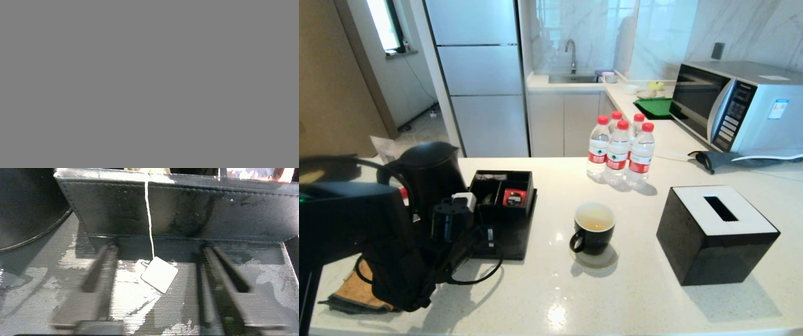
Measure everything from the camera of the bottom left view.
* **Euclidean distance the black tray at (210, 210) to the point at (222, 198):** 1.1 centimetres
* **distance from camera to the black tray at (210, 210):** 9.8 centimetres
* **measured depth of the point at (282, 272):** 13.3 centimetres
